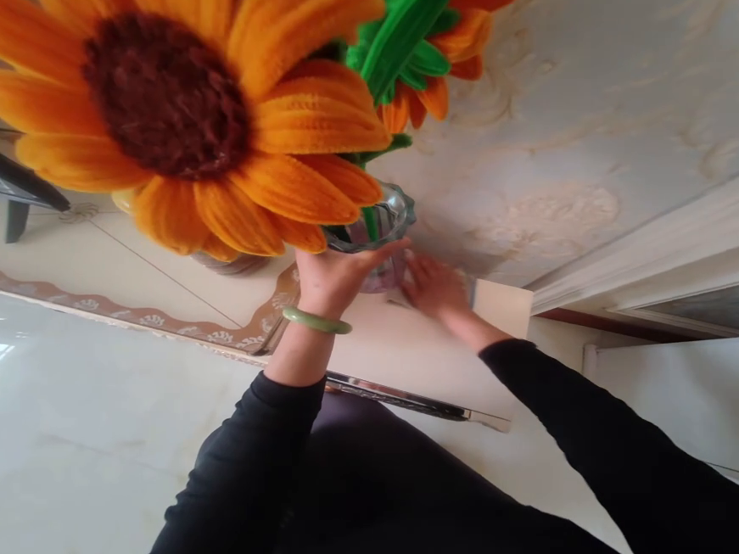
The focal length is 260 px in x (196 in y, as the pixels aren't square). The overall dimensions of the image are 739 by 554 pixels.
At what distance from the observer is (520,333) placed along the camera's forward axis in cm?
47.9

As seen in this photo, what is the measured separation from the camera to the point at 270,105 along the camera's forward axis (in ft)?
0.34

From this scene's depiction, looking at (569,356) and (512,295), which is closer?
(512,295)

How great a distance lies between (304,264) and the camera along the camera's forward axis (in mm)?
240

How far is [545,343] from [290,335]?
0.89 m

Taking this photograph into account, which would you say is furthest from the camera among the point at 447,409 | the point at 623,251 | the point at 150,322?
the point at 623,251

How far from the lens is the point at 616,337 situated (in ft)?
2.86

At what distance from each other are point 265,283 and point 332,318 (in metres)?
0.16

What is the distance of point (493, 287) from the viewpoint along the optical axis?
51.0 centimetres

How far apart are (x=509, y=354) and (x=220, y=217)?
0.40 m

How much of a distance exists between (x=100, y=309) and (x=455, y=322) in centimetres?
49.1

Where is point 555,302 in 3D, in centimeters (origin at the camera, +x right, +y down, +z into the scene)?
(50.4, 8.9, 69.3)

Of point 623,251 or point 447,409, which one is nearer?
point 447,409

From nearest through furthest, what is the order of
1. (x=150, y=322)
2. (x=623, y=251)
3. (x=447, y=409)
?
(x=150, y=322)
(x=447, y=409)
(x=623, y=251)

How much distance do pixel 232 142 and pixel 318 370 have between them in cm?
23.3

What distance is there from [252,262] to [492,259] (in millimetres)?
524

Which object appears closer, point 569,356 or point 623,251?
point 623,251

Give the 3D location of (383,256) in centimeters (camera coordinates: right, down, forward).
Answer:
(1.2, -2.4, 23.3)

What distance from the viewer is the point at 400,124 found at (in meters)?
0.27

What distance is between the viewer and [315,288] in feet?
0.76

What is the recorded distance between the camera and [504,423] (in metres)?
0.40

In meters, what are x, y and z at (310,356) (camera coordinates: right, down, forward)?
(-0.052, 0.093, 0.230)

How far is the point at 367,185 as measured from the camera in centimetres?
13.5
